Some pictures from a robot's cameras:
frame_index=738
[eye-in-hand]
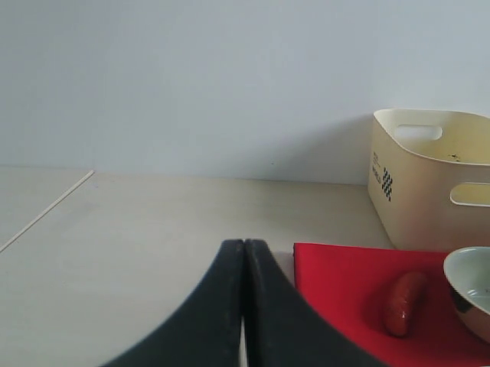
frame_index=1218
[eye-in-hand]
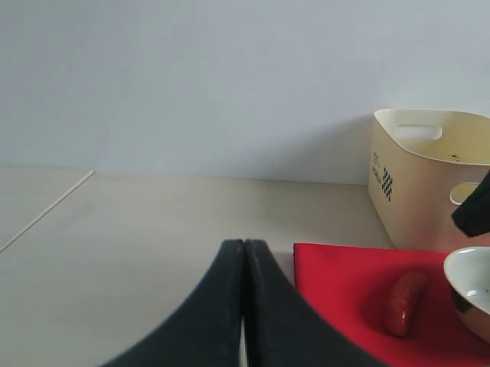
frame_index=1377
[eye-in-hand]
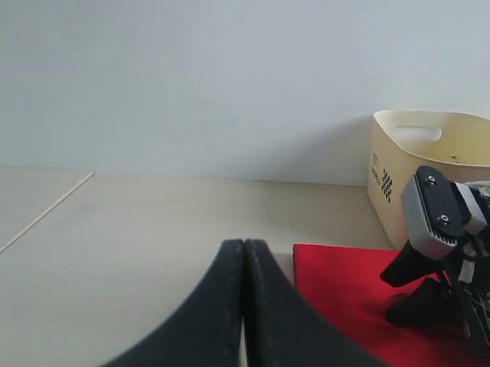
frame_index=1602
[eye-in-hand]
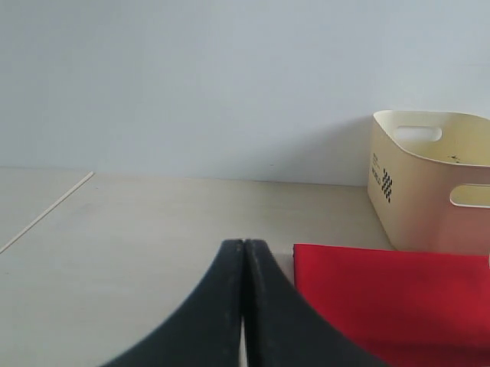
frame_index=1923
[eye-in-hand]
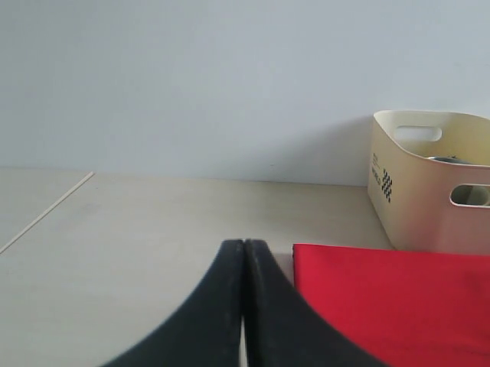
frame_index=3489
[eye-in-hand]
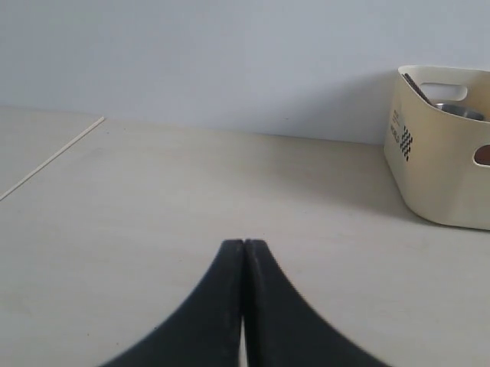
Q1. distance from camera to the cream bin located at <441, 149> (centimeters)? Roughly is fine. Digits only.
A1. 42

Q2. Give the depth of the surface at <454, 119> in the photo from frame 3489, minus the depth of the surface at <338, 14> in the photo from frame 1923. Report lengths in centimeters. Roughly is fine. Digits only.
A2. -15

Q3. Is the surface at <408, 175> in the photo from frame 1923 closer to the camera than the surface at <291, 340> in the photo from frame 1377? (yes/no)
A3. No

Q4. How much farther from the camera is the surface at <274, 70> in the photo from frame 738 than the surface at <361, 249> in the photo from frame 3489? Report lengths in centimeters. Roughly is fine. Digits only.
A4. 19

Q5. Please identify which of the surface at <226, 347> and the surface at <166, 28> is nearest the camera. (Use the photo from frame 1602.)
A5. surface at <226, 347>

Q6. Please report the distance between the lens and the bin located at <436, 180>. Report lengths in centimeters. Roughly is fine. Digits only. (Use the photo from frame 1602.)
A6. 41

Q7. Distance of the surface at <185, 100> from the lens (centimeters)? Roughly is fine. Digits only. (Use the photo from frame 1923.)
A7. 63

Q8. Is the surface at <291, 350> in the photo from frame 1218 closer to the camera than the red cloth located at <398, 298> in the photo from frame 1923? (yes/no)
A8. Yes

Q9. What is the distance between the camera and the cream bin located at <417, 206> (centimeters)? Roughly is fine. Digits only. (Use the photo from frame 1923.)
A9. 44

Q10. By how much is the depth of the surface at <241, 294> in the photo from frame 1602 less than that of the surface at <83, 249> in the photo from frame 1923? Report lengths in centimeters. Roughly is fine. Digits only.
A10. 39

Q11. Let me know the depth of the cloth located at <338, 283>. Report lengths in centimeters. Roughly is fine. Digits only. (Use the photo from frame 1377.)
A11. 40

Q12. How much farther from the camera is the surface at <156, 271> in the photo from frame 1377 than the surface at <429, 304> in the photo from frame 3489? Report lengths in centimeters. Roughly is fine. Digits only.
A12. 9

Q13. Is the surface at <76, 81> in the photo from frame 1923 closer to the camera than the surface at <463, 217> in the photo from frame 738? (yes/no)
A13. No

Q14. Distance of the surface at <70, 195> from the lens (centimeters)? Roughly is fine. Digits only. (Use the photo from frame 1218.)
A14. 62

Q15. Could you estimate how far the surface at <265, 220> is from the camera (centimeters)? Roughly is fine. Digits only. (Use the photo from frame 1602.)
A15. 55

